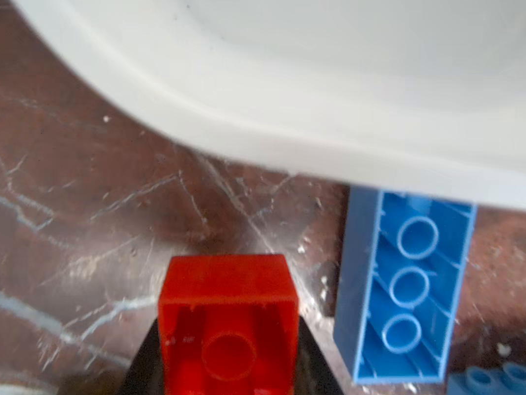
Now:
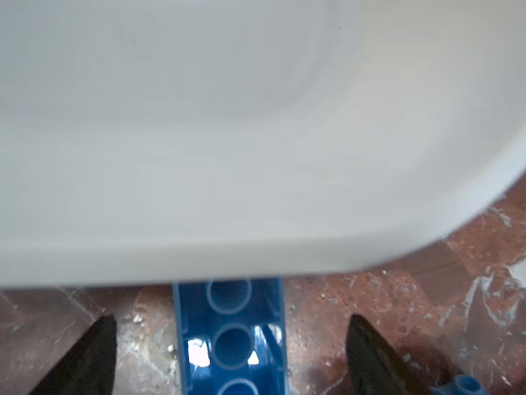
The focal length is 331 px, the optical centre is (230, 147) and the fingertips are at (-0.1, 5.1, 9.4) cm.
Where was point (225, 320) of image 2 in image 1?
[407, 263]
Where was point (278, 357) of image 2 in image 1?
[445, 304]
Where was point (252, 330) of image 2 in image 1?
[428, 276]
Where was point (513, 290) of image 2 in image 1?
out of view
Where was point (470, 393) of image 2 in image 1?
out of view
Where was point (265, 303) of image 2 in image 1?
[438, 254]
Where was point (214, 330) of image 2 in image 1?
[395, 270]
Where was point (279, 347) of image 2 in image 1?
[451, 295]
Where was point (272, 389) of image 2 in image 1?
[427, 329]
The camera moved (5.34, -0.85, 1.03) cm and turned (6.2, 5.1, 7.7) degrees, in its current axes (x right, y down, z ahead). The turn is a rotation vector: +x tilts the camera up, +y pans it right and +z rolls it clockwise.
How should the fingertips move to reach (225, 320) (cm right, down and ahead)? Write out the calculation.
In image 1: (407, 263)
Lens distortion: small
With the camera's turn undone = (407, 263) rotated by (-6.2, -5.1, -7.7) degrees = (393, 275)
Disparity in x = 393 - 225 = 168 px
Pixels from centre = 393 - 230 = 163 px
Depth = (focal length · move right - pixels from centre · move ahead) / disparity = (331 · 5.34 - 163 · 1.03) / 168 = (1767.54 - 167.89) / 168 = 1599.65 / 168 = 9.5 cm
Right of the camera ≈ -0.2 cm
Down from the camera ≈ 4.6 cm
Offset = (right, down, depth) - fingertips = (-0.2, 4.6, 9.5) - (-0.1, 5.1, 9.4) = (-0.1, -0.5, 0.1) cm
Would closing now pinch that exact spot? yes
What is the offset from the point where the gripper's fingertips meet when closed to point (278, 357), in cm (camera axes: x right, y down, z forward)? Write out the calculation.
In image 1: (445, 304)
Lens distortion: small
With the camera's turn undone = (445, 304) rotated by (-6.2, -5.1, -7.7) degrees = (436, 311)
Disparity in x = 436 - 278 = 158 px
Pixels from centre = 436 - 230 = 206 px
Depth = (focal length · move right - pixels from centre · move ahead) / disparity = (331 · 5.34 - 206 · 1.03) / 158 = (1767.54 - 212.18) / 158 = 1555.36 / 158 = 9.8 cm
Right of the camera ≈ 1.4 cm
Down from the camera ≈ 5.9 cm
Offset = (right, down, depth) - fingertips = (1.4, 5.9, 9.8) - (-0.1, 5.1, 9.4) = (1.5, 0.8, 0.4) cm
Would closing now pinch that exact spot? yes
